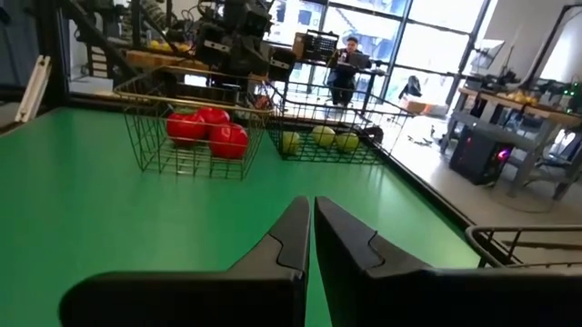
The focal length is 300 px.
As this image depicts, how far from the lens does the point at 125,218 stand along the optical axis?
14.50 inches

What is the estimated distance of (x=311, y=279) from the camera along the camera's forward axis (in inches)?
11.96

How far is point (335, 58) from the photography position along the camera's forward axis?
11.812 feet

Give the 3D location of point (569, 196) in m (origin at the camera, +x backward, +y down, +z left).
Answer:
(-3.221, 0.364, -3.086)

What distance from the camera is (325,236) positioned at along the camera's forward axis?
0.289ft

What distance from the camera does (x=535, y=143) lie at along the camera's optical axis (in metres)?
3.015

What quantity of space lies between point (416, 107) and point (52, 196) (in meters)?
4.495

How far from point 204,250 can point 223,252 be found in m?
0.022

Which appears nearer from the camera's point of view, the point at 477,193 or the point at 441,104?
the point at 477,193

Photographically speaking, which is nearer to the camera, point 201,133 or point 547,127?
point 201,133

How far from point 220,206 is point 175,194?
2.80 inches

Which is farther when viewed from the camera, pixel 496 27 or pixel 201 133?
pixel 496 27

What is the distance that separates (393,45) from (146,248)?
4.471m

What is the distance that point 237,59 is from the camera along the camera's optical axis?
55.6cm

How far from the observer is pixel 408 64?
4.238 m

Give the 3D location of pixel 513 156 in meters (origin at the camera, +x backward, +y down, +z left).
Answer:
(-3.304, -0.081, -2.525)

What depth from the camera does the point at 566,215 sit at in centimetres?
278.9

